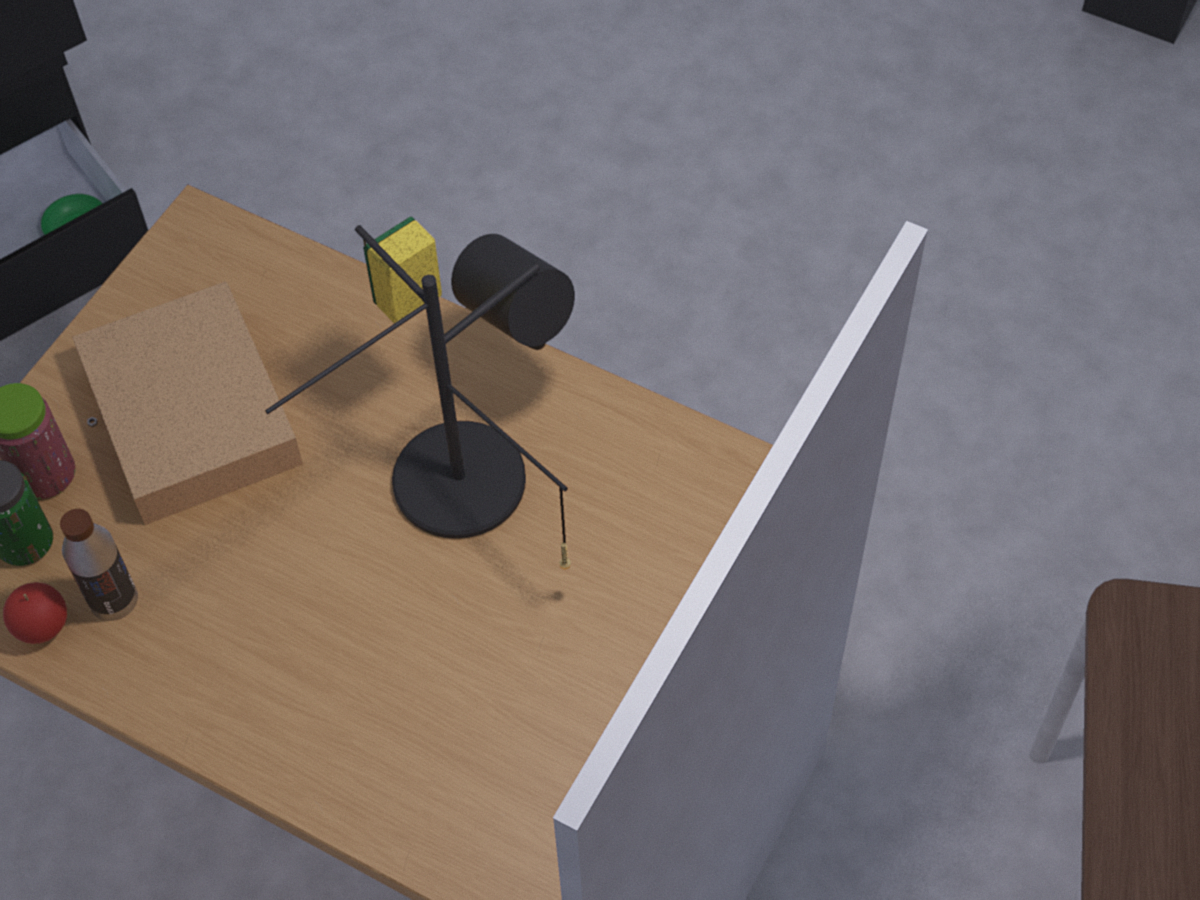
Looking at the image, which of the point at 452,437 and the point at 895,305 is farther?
the point at 452,437

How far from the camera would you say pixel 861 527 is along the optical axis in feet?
6.90

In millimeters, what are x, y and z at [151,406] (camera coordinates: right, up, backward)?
(-475, 46, -2073)

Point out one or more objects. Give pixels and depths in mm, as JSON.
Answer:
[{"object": "jar", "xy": [34, 440], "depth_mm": 1987}, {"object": "box", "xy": [187, 402], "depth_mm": 2075}]

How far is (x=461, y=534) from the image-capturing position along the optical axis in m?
2.03

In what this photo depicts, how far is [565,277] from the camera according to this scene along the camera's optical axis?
193.0 centimetres

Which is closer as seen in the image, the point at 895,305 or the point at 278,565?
the point at 895,305

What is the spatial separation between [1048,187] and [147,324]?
1.64m

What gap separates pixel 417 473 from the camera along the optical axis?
2.07 m

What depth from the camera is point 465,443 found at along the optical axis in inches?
82.24

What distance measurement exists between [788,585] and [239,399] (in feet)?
2.09

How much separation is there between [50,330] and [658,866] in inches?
64.97

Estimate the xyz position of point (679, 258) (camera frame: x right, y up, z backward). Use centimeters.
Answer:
(12.7, 30.5, -311.8)

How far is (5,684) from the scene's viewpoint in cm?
274.3

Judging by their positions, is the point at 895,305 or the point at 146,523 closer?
the point at 895,305

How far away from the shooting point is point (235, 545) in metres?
2.04

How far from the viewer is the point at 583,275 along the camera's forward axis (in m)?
3.10

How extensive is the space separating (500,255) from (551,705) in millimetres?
449
